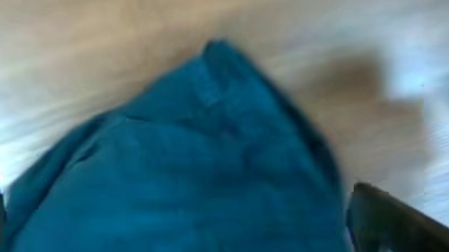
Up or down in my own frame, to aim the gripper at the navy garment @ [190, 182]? down
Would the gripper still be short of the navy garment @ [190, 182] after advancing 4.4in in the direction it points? yes
